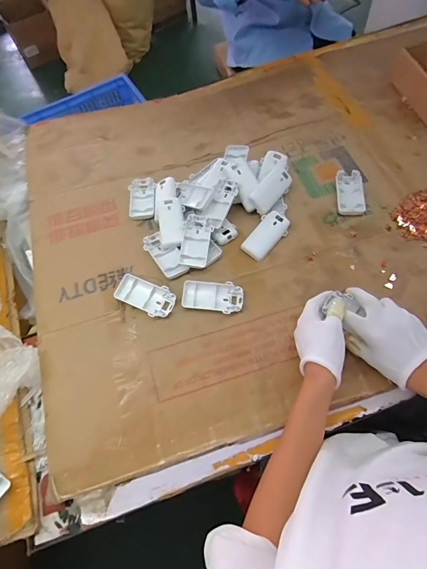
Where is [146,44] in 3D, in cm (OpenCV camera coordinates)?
(-35.0, -125.1, 177.1)

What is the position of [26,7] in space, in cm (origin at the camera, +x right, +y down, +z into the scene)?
(-95.4, -141.1, 173.3)

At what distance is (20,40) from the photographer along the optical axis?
1.79m

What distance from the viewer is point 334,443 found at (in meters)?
0.44

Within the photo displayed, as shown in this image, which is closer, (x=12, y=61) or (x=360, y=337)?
(x=360, y=337)

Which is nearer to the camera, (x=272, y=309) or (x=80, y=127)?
(x=272, y=309)

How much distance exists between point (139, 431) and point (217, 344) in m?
0.17

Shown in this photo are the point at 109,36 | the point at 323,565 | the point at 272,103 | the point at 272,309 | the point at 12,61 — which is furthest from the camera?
the point at 12,61

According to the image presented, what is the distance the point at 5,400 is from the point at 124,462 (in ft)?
0.60

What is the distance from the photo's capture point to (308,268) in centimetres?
56.2

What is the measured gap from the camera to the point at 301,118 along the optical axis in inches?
27.36

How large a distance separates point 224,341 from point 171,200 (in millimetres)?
263

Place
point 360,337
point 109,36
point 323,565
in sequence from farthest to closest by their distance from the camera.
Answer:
point 109,36, point 360,337, point 323,565

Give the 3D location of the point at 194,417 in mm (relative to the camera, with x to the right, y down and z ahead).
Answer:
(-27, 188, 482)

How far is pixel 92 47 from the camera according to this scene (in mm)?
1642

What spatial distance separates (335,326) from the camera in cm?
44.4

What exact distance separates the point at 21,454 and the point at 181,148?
0.61 metres

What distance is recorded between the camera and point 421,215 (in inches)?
22.32

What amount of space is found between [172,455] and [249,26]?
3.451 feet

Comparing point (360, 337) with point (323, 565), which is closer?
point (323, 565)

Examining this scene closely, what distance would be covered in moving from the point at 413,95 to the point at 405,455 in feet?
2.08

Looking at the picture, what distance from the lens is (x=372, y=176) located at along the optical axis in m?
0.61

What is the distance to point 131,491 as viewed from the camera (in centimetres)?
44.5
